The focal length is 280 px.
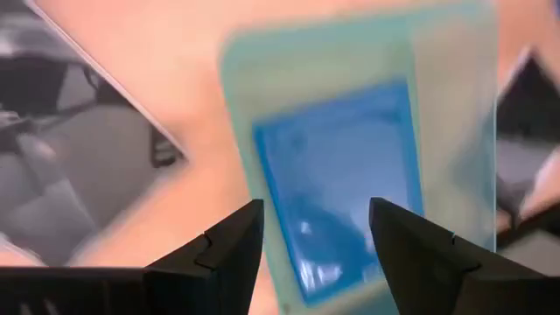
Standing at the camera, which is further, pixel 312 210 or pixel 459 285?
pixel 312 210

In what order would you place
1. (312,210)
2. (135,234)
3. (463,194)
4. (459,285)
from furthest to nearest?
(463,194)
(312,210)
(135,234)
(459,285)

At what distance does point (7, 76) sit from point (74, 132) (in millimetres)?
47

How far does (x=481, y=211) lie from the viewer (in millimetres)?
324

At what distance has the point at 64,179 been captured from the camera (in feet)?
0.630

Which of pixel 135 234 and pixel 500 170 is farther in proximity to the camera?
pixel 500 170

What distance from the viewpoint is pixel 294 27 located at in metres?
0.222

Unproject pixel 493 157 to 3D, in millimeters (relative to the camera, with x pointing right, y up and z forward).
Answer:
(234, 4, 311)

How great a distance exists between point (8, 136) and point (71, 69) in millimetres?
58

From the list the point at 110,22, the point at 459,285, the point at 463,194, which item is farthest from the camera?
the point at 463,194

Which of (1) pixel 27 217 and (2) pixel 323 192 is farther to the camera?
(2) pixel 323 192

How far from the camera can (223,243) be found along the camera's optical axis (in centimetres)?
6.8

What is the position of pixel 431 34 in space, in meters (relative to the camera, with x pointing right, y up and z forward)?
(0.138, 0.116, 0.259)

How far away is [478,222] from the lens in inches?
12.82

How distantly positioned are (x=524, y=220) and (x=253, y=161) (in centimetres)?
35.3

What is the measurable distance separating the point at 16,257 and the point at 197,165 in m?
0.136

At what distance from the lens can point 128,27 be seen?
189mm

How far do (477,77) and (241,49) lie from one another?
239 mm

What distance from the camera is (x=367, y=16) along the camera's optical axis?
0.779ft

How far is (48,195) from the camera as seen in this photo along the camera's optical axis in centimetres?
19.1

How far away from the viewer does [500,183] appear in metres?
0.323

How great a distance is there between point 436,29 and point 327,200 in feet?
0.615

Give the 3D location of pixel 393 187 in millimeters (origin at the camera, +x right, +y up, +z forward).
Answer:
(110, -27, 280)
